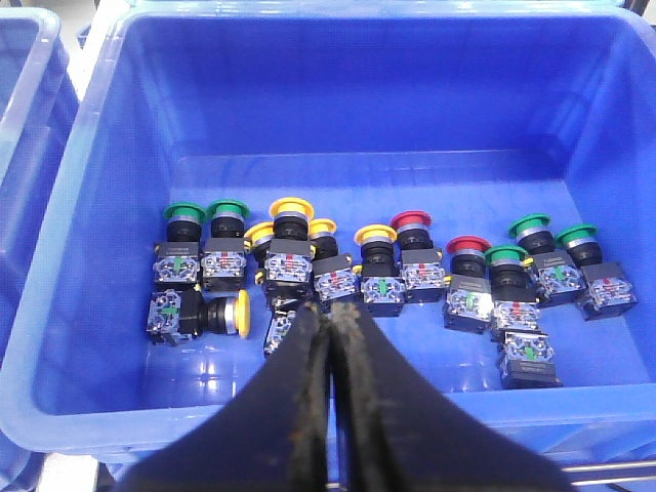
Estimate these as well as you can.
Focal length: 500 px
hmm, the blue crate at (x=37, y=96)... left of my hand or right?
left

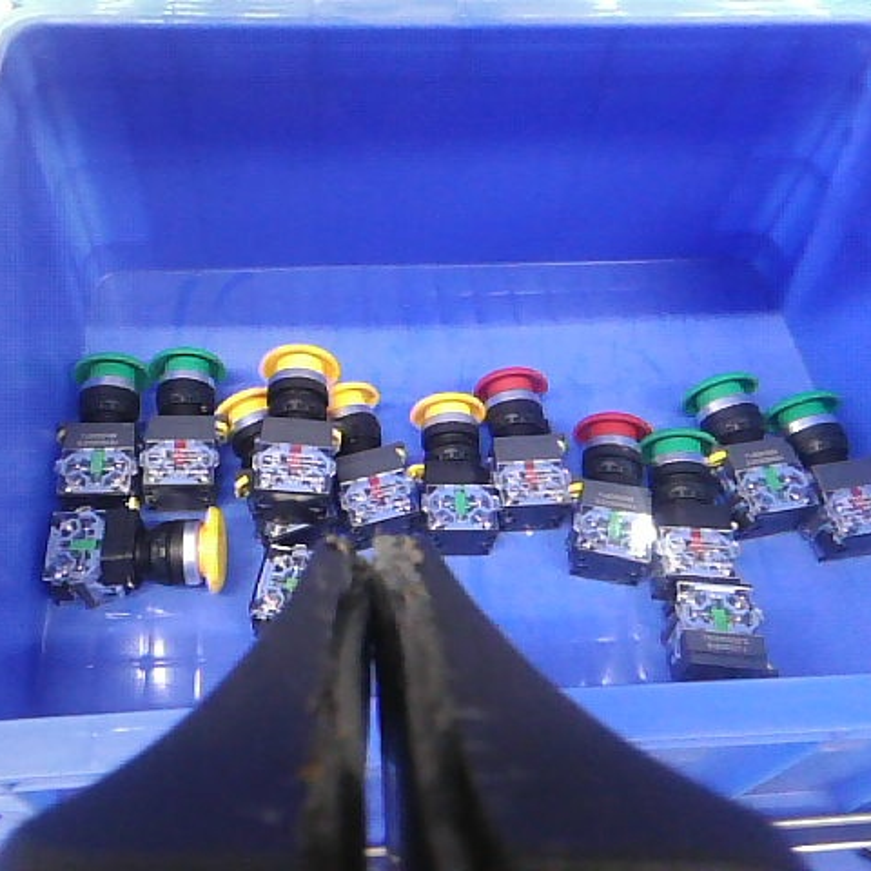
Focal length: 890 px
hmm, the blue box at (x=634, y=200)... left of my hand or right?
right

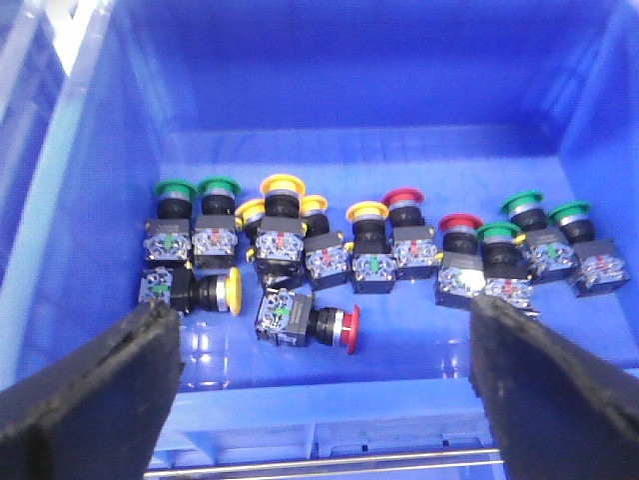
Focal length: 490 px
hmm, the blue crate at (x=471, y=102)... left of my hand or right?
right

